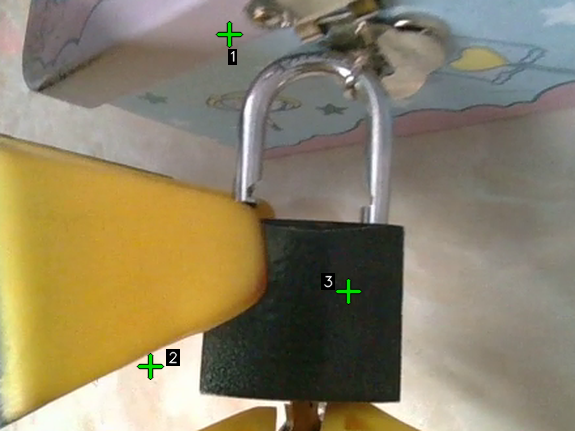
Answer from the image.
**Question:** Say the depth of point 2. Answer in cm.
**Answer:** 19.8

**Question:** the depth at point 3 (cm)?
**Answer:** 8.2

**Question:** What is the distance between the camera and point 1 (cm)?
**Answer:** 8.7

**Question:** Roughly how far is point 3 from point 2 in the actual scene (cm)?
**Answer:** 14.0

